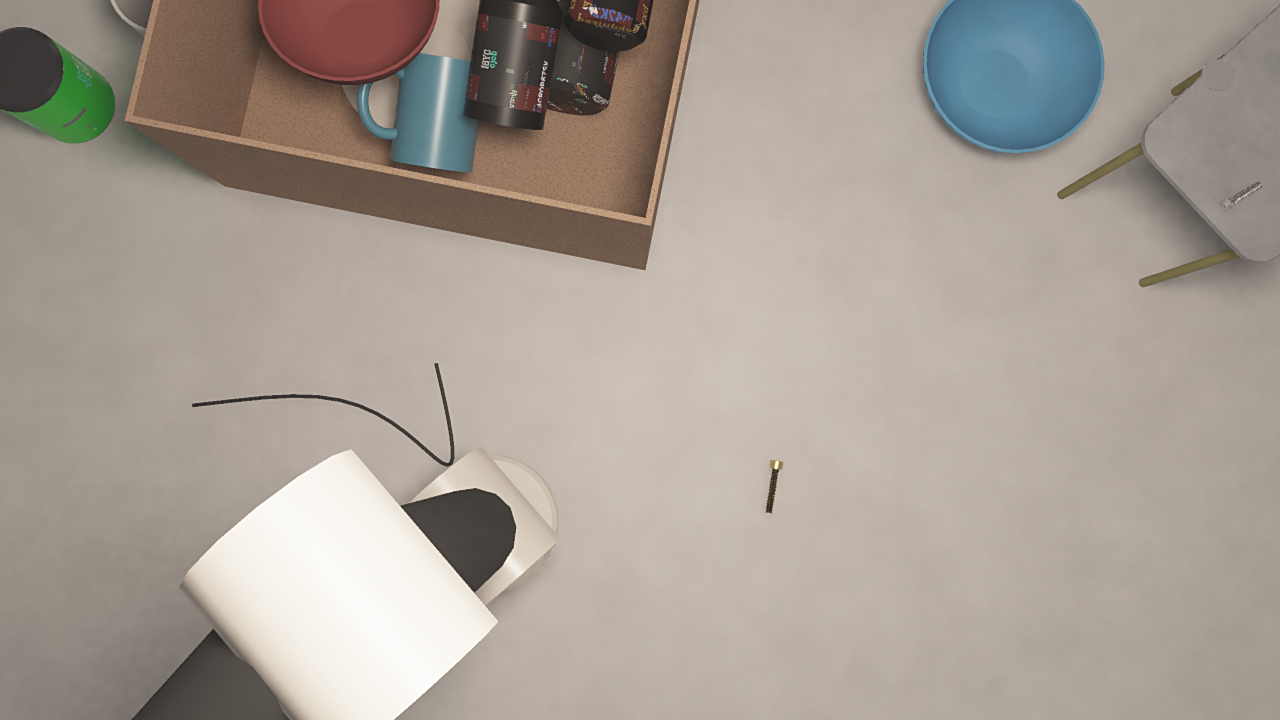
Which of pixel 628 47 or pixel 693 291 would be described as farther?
pixel 693 291

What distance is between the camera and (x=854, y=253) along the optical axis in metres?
1.100

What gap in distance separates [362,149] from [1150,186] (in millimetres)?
741

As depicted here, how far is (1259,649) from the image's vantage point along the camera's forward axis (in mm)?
1077

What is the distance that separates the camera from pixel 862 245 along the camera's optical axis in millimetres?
1100

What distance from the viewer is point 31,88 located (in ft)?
3.246

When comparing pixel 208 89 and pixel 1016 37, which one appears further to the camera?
pixel 1016 37

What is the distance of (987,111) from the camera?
1107mm

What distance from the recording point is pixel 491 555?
30.37 inches

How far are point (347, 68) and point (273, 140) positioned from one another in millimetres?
142

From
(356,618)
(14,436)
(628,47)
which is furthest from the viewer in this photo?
(14,436)

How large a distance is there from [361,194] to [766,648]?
53.9 cm

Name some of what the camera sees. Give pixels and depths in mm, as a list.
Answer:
- can (52, 87): 991 mm

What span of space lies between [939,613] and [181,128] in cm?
76.3

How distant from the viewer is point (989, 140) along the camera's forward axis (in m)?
1.088

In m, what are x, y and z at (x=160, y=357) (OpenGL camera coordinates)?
(-0.442, 0.002, -1.083)

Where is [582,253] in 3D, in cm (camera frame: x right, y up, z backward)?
(-5.2, 9.7, -107.0)

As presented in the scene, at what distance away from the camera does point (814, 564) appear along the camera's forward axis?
1077 millimetres
